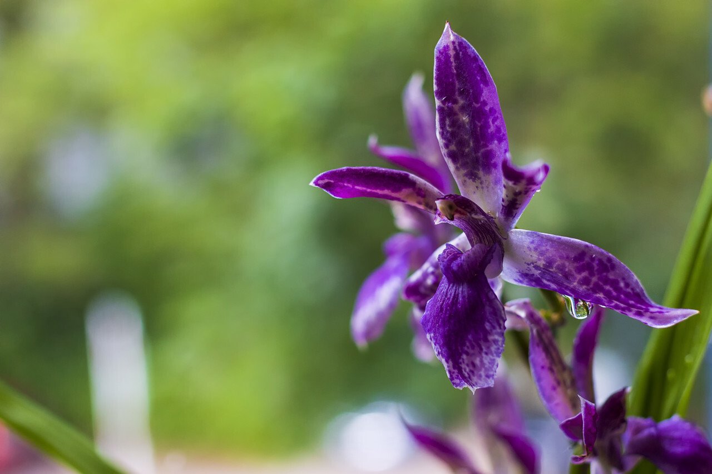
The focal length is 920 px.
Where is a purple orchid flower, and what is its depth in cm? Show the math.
Position in the image: (488, 229)
Endpoints: (436, 47), (493, 380)
Apparent size = √((493 - 436)² + (380 - 47)²) = 338 px
Actual size ≈ 5.6 cm
Distance from the camera = focal length × actual size / apparent size = 920 × 5.6 / 338 = 15.2 cm
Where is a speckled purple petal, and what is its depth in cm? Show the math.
Position in the image: (582, 275)
Endpoints: (505, 243), (686, 317)
Apparent size = √((686 - 505)² + (317 - 243)²) = 196 px
Actual size ≈ 3.2 cm
Distance from the camera = focal length × actual size / apparent size = 920 × 3.2 / 196 = 15.0 cm
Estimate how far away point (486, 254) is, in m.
0.153
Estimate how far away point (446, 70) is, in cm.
15.4
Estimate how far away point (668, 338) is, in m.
0.188
